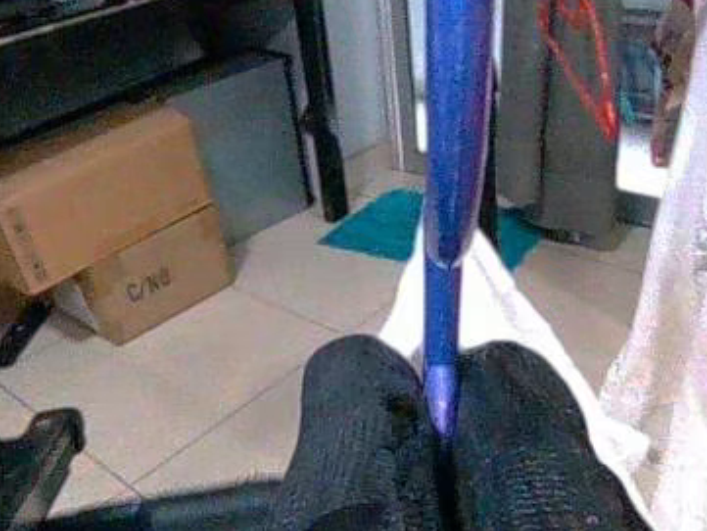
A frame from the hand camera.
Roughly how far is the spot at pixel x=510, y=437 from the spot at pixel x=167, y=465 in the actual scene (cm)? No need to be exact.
Estimated: 130 cm.
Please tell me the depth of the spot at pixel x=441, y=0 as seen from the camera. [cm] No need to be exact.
The depth is 7 cm.
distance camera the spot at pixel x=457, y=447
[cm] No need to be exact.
8 cm.
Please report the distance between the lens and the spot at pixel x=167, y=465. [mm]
That's 1289 mm.
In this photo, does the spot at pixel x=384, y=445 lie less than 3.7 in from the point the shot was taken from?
yes
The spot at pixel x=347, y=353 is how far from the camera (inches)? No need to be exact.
4 in, roughly.
